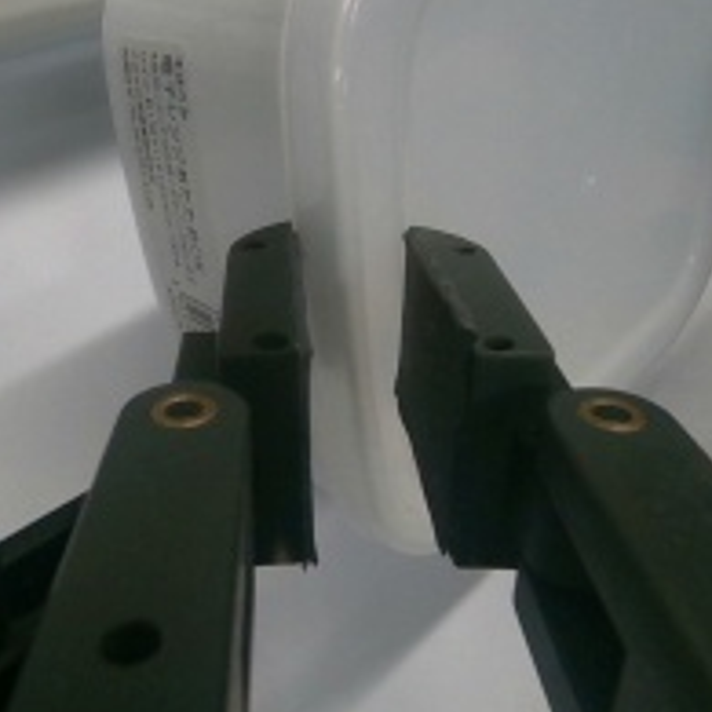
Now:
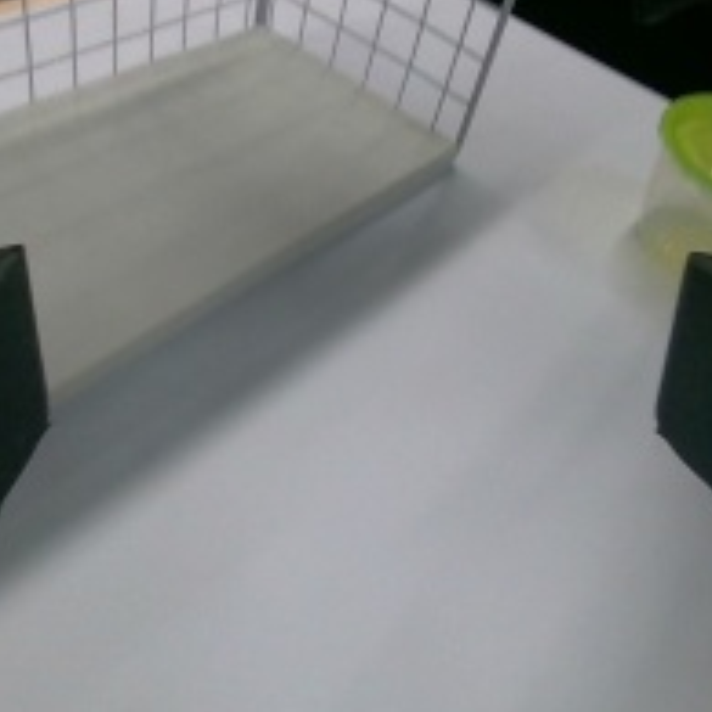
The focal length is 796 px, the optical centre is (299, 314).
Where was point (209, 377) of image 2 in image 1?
[88, 103]
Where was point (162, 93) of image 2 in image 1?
out of view
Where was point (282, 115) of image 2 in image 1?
out of view
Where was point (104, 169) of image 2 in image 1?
out of view
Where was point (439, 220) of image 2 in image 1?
hidden
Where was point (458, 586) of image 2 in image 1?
hidden
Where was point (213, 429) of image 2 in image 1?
[77, 163]
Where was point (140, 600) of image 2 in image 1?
out of view
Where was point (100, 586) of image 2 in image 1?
out of view
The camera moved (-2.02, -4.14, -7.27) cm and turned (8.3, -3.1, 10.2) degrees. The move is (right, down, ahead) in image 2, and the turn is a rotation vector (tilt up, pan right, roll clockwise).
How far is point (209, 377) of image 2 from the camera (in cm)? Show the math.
Same point in image 1: (88, 103)
Lens distortion: small
Without the rotation = (88, 103) rotated by (-8.3, 3.1, -10.2) degrees = (115, 259)
Shift in y = 259 - 377 = -118 px
Pixels from centre = 259 - 314 = -55 px
Depth = (focal length × move down - pixels from centre × move ahead) / shift = (796 × (-4.14) - (-55) × (-7.27)) / (-118) = (-3295.44 - 399.85) / (-118) = -3695.29 / (-118) = 31.3 cm
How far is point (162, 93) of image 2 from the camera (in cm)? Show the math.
Same point in image 1: out of view, so can't triangulate
Depth by eye ≈ 41.4 cm
